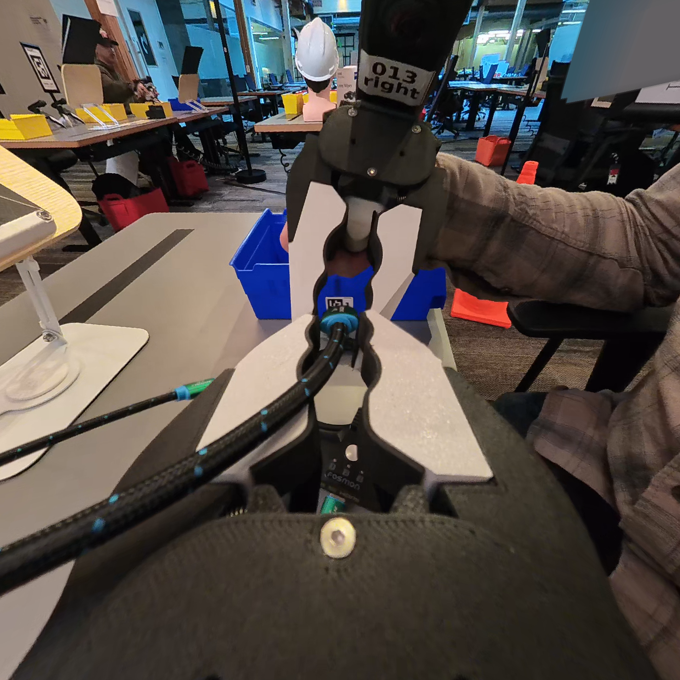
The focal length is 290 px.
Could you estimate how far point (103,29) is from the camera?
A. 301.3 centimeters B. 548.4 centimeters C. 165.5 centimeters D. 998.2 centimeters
A. 301.3 centimeters
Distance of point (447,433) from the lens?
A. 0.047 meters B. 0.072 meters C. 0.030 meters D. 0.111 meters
B. 0.072 meters
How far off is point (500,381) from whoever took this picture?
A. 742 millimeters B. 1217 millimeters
B. 1217 millimeters
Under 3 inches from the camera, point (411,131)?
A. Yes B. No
B. No
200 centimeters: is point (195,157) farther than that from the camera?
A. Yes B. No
A. Yes
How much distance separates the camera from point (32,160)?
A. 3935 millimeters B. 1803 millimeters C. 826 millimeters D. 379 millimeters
B. 1803 millimeters
